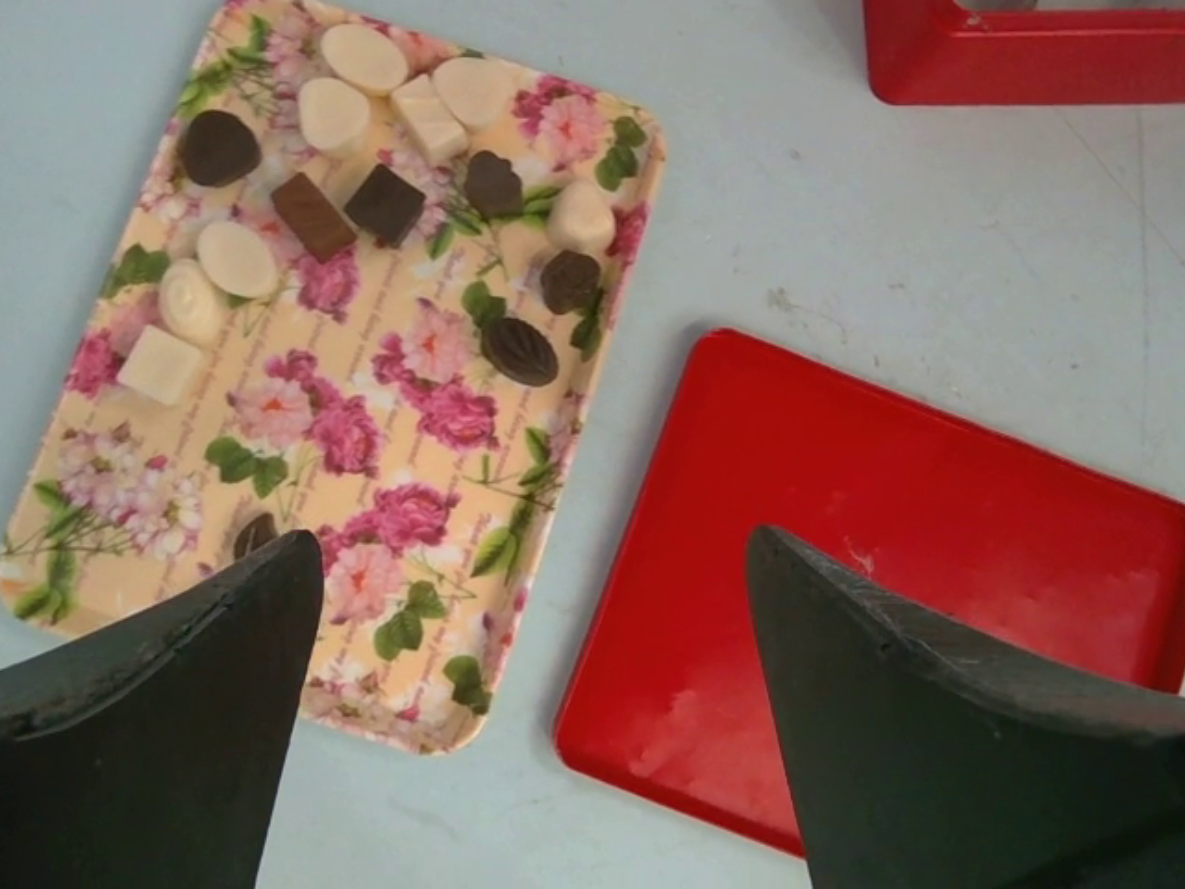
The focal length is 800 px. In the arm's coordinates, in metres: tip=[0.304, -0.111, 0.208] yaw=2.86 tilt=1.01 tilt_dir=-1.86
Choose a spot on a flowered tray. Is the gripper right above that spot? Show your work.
Flowered tray: pixel (150, 491)
Spot straight below the gripper: (529, 546)
Offset right in the image: about -0.163 m
Offset up in the image: about 0.024 m
Image right, in the arm's axes = (cos(yaw), sin(yaw)) = (cos(2.86), sin(2.86)) = (-0.961, 0.278)
Image up, in the arm's axes = (-sin(yaw), cos(yaw)) = (-0.278, -0.961)
Move = offset right * image right + offset up * image up = -0.163 * (-0.961, 0.278) + 0.024 * (-0.278, -0.961) = (0.150, -0.068) m
New position = tip + move = (0.304, -0.111) + (0.150, -0.068) = (0.454, -0.179) m
Distance to move = sqrt(0.150^2 + (-0.068)^2) = 0.165 m
Lined up (within 0.02 m)? 0.165 >= 0.02, so no
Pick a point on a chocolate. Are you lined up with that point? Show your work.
Chocolate: pixel (386, 200)
Spot straight below the gripper: (529, 546)
Offset right in the image: about -0.061 m
Offset up in the image: about 0.147 m
Image right, in the arm's axes = (cos(yaw), sin(yaw)) = (cos(2.86), sin(2.86)) = (-0.961, 0.278)
Image up, in the arm's axes = (-sin(yaw), cos(yaw)) = (-0.278, -0.961)
Move = offset right * image right + offset up * image up = -0.061 * (-0.961, 0.278) + 0.147 * (-0.278, -0.961) = (0.018, -0.158) m
New position = tip + move = (0.304, -0.111) + (0.018, -0.158) = (0.322, -0.269) m
Distance to move = sqrt(0.018^2 + (-0.158)^2) = 0.159 m
Lined up (within 0.02 m)? 0.159 >= 0.02, so no
